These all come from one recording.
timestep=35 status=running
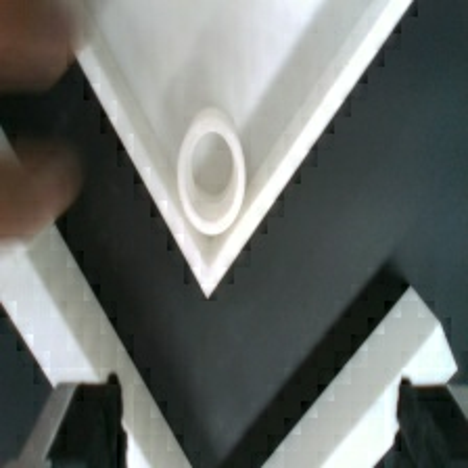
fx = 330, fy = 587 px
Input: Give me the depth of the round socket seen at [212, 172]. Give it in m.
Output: 0.184 m
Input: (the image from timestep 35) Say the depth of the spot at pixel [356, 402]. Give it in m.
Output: 0.187 m
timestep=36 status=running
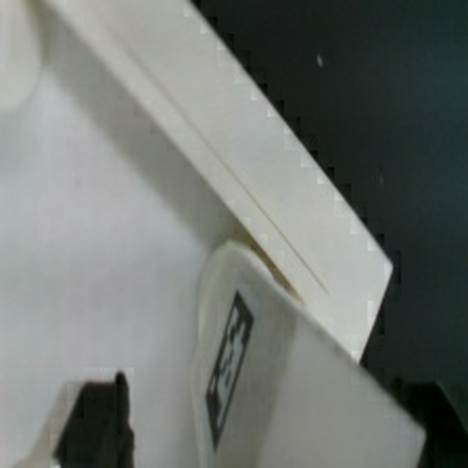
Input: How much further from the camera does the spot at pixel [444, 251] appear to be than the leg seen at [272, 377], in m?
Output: 0.103 m
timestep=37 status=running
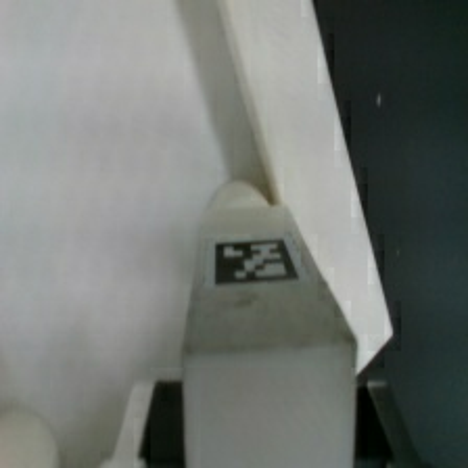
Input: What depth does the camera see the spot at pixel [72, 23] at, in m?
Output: 0.129 m
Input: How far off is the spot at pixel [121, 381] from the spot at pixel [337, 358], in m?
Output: 0.116 m
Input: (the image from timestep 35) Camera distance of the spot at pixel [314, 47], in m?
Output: 0.176 m
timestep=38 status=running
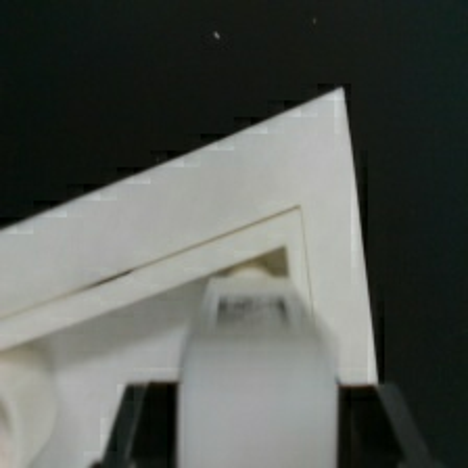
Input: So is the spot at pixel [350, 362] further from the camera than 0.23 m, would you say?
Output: no
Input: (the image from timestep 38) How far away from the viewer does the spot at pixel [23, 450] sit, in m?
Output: 0.141 m
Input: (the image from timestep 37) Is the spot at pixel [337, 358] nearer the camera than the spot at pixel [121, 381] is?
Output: yes
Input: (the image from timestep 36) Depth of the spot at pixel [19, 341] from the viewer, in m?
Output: 0.139 m
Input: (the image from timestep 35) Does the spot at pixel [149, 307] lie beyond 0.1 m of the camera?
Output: yes
